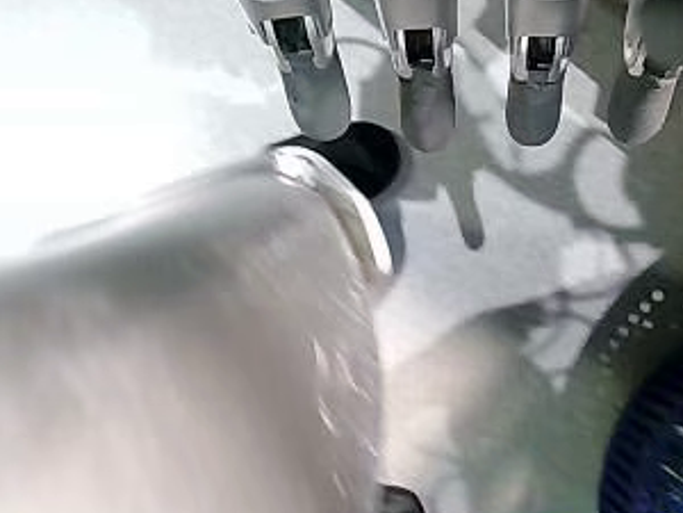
From the viewpoint of this photo, the spot at column 231, row 67 is 60.2 centimetres away.
Of the two, the spot at column 527, row 23 and the spot at column 105, row 137, the farther is the spot at column 105, row 137.
The camera sees the spot at column 624, row 329 at a depth of 64.4 centimetres.
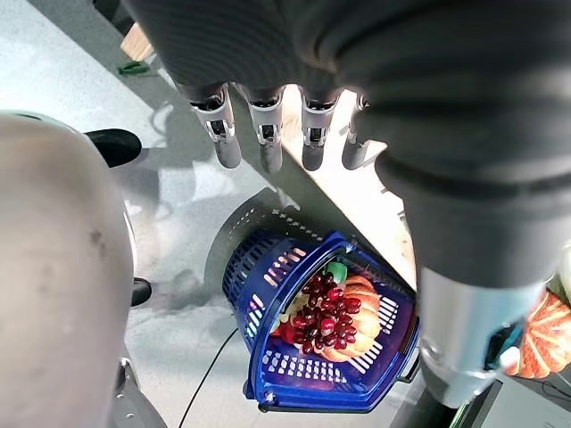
From the viewpoint of this photo, the spot at column 207, row 296 is 75.2 centimetres away.
Of the two, the spot at column 358, row 369 and the spot at column 277, row 380, the farther is the spot at column 358, row 369.
The camera sees the spot at column 199, row 142 at a depth of 63.7 centimetres.
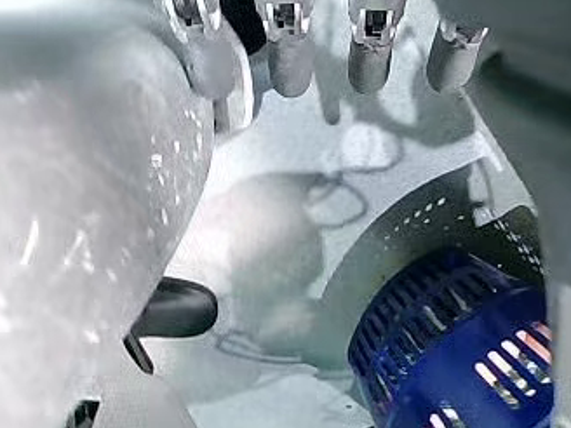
From the viewpoint of this photo, the spot at column 255, row 235 is 63.8 centimetres away.
Of the two, the spot at column 7, row 246 and the spot at column 406, row 141, the farther is the spot at column 406, row 141.
The camera sees the spot at column 336, row 380 at a depth of 72.8 centimetres.
